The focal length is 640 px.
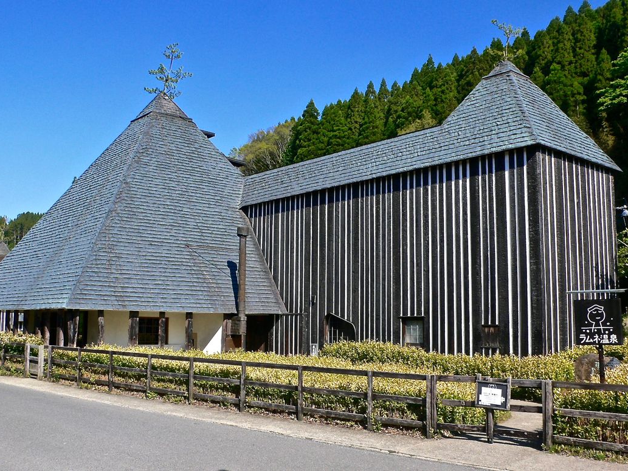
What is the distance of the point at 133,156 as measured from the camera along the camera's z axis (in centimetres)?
2538

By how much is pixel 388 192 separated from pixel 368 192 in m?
0.91

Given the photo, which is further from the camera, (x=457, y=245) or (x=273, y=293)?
(x=273, y=293)

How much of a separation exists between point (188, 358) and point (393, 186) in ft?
30.0

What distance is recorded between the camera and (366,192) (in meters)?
21.2

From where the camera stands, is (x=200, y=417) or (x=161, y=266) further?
(x=161, y=266)

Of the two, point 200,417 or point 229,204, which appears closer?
point 200,417

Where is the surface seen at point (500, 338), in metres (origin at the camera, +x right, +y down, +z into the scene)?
(4.79, 2.65, 16.47)

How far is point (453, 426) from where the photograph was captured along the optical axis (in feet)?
32.3

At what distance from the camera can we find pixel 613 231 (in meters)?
19.9

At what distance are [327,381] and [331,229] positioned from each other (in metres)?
10.7

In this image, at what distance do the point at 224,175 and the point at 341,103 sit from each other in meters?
37.5

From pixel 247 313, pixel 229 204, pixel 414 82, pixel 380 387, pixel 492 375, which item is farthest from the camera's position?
pixel 414 82

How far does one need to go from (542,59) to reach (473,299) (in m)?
39.5

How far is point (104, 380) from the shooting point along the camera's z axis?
16.3m

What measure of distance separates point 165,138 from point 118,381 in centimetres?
1398

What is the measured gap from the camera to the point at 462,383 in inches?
496

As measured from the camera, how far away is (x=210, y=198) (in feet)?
86.6

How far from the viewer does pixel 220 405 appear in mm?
13356

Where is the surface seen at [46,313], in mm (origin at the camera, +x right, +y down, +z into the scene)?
(-9085, 2664, 21834)

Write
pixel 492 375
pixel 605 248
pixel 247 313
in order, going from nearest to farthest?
pixel 492 375, pixel 605 248, pixel 247 313

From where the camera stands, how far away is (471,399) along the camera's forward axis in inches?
397

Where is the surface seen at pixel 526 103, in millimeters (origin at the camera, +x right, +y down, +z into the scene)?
(6081, -3798, 18392)
